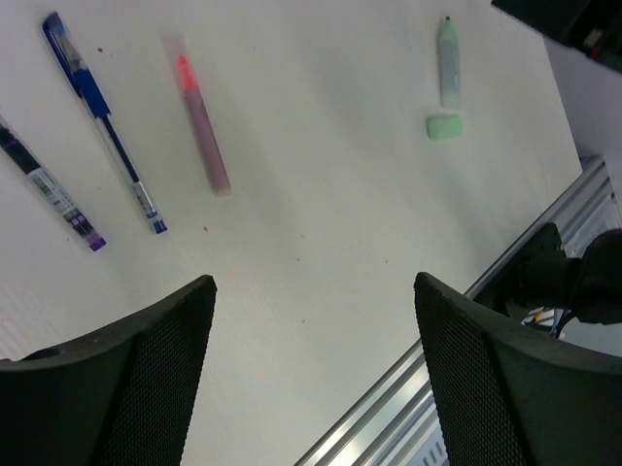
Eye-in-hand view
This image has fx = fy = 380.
Does the blue pen at (83, 83) appear on the left or right relative to the tool tip?
Left
how far till the fingertips are even with the pink pen at (204, 131)
Roughly 15.8 centimetres
Relative to my fingertips, how far to the side is the pink pen at (204, 131)?
Left by 8.1 centimetres
How much more forward travel do the fingers need to be level with the blue pen at (83, 83)?
Roughly 14.5 centimetres
